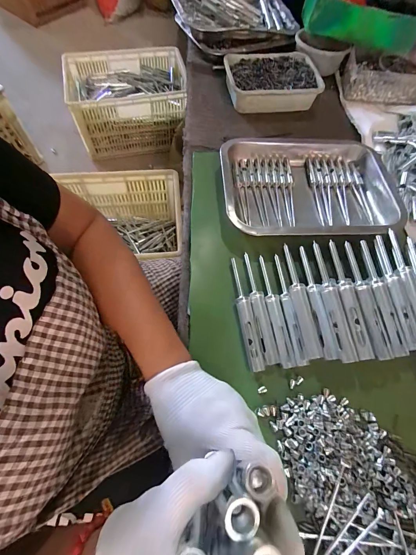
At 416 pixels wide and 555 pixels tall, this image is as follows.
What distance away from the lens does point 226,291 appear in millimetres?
395

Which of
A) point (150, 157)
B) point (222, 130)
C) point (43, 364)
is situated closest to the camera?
point (43, 364)

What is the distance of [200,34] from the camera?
0.547 m

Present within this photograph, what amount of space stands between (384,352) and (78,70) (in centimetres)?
135.4

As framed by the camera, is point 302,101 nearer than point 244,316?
No

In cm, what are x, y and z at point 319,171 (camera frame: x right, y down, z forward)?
(18.2, -17.4, 45.0)

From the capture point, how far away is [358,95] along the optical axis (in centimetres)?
55.2

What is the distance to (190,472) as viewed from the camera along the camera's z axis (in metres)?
0.173

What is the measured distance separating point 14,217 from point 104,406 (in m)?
0.283

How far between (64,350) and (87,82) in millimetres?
1225

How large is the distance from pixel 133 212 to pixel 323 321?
84.1cm

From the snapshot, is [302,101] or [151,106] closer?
[302,101]

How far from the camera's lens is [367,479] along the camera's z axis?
275 mm

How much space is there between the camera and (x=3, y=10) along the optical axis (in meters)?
1.436

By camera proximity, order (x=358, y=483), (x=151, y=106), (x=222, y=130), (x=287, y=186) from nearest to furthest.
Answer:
(x=358, y=483)
(x=287, y=186)
(x=222, y=130)
(x=151, y=106)

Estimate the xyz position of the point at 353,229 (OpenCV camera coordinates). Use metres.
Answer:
(0.197, -0.064, 0.372)

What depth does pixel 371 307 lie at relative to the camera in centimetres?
31.8

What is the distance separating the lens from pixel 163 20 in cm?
136.9

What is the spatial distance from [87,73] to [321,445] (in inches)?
54.58

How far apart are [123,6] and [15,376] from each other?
196.2cm

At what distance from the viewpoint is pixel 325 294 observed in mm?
324

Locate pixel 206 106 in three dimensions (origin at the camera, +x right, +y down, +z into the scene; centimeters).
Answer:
(-0.3, -32.7, 52.4)

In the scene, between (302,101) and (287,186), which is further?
(302,101)
